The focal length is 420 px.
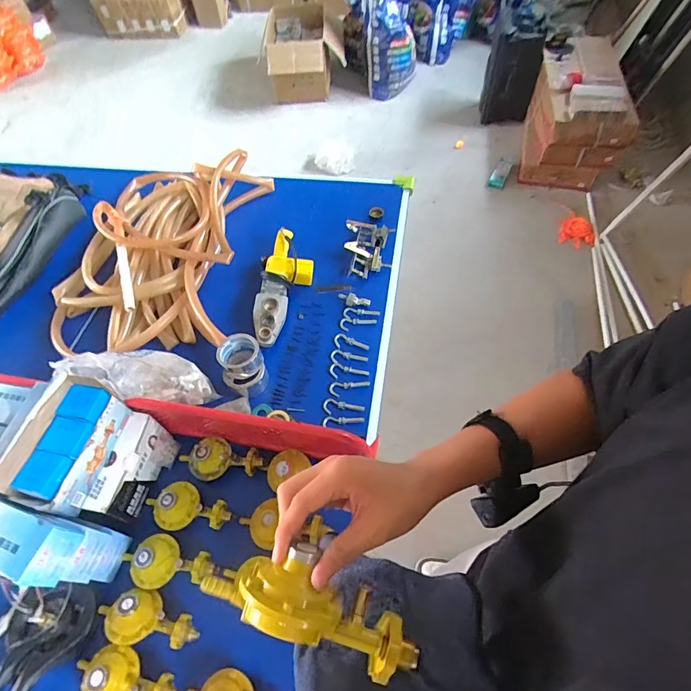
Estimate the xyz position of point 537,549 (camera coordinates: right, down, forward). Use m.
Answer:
(0.171, 0.182, 0.374)

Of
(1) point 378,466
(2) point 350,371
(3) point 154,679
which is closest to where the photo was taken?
(1) point 378,466

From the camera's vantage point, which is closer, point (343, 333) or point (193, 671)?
point (193, 671)

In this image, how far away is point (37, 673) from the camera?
25.10 inches

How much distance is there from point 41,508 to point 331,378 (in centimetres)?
55.7

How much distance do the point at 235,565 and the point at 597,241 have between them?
261.2cm

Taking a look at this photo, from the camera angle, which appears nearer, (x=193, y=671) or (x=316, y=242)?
(x=193, y=671)

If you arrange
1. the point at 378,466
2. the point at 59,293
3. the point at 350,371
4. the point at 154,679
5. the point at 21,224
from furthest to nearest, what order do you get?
the point at 21,224
the point at 59,293
the point at 350,371
the point at 154,679
the point at 378,466

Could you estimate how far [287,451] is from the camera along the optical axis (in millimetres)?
806

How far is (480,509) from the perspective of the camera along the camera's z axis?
434 mm

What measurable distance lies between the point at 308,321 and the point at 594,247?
2197 millimetres

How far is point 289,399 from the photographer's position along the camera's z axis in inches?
36.49

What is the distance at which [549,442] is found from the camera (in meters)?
0.453

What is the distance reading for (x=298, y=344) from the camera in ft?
3.290

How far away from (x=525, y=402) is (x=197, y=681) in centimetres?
65.3

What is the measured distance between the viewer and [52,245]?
1186 mm

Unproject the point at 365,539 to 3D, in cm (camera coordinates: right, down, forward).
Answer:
(1.7, 16.0, 34.7)

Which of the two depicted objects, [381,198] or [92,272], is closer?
[92,272]

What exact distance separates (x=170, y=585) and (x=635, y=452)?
73.1cm

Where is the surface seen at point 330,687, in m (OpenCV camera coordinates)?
(-0.012, 0.268, 0.329)

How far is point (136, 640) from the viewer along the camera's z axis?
664 millimetres

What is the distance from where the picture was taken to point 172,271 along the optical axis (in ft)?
3.582

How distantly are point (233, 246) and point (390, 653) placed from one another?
1027mm
